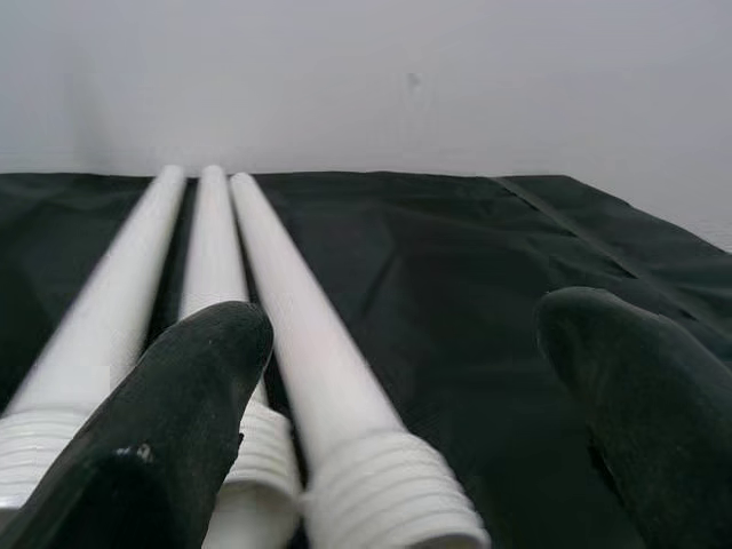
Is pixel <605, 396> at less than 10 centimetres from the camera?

yes

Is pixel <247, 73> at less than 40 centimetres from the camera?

no

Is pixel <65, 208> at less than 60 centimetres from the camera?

yes

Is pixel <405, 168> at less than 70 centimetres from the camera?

yes

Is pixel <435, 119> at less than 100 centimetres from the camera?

yes

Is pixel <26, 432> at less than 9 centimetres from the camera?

no

